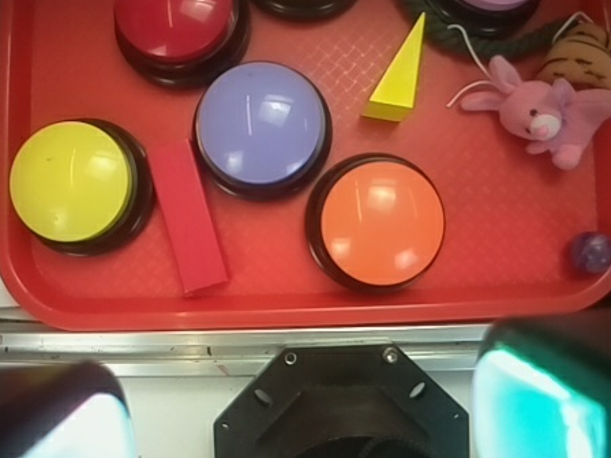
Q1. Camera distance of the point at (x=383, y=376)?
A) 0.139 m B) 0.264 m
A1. B) 0.264 m

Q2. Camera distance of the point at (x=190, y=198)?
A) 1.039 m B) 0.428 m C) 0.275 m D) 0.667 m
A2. C) 0.275 m

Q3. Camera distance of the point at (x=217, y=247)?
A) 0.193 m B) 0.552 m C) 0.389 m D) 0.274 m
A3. D) 0.274 m

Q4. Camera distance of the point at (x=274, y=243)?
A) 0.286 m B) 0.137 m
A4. A) 0.286 m

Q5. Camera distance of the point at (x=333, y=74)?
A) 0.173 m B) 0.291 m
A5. B) 0.291 m

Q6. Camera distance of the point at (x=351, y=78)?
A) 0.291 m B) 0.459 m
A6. A) 0.291 m

